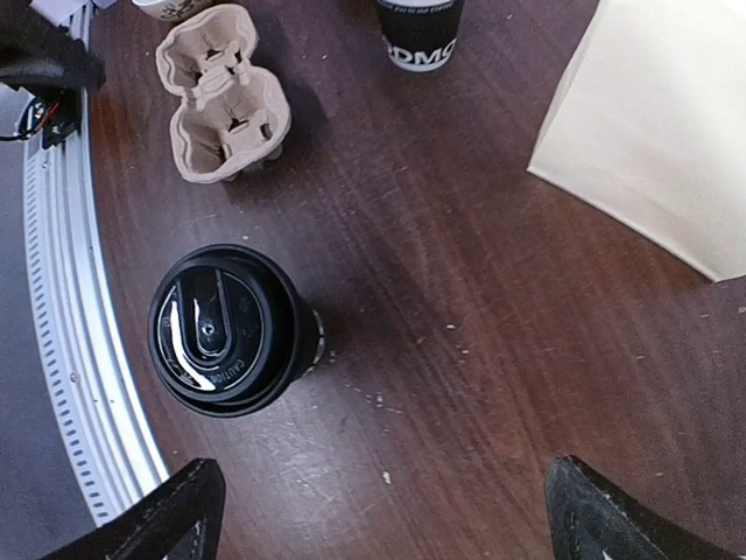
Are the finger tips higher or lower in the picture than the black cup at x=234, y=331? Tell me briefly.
The finger tips are lower in the picture.
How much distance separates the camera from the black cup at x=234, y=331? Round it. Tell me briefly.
Estimated at 0.17 meters.
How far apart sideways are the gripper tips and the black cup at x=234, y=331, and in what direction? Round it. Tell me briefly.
Probably 0.07 meters to the left.
